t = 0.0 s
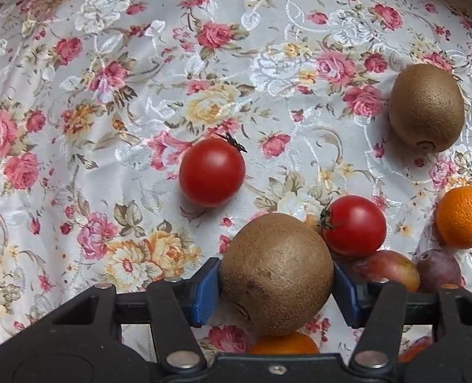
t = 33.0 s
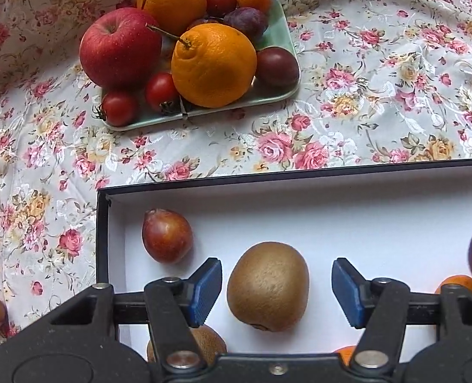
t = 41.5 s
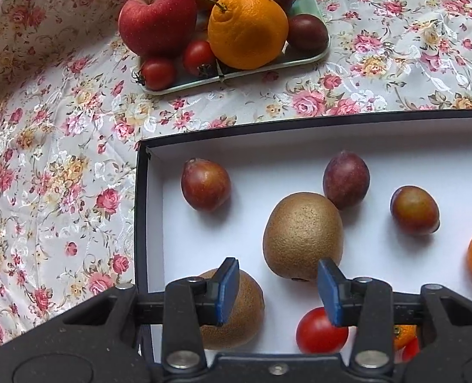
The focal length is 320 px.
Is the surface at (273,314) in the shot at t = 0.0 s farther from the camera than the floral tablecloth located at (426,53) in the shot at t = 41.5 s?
Nope.
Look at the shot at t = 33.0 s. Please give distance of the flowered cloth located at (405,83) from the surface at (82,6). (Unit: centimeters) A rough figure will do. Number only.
36
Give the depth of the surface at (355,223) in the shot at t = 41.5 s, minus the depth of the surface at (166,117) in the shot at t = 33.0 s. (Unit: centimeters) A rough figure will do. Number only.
-4
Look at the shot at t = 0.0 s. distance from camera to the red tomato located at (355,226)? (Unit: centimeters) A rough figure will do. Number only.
16
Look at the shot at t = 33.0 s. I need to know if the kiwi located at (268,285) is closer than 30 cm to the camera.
Yep.
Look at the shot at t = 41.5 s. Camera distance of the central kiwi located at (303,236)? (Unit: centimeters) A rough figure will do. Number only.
19
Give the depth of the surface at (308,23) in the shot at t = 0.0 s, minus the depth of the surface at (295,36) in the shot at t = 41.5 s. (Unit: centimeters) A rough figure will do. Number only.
-6
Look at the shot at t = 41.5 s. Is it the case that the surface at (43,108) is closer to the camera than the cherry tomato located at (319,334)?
Nope.
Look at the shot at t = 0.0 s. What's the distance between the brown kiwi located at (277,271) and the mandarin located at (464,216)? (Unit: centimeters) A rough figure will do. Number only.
13
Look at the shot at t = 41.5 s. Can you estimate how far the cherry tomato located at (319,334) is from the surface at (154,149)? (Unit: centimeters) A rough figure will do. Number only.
18
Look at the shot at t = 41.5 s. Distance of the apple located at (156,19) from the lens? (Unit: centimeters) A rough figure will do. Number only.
25
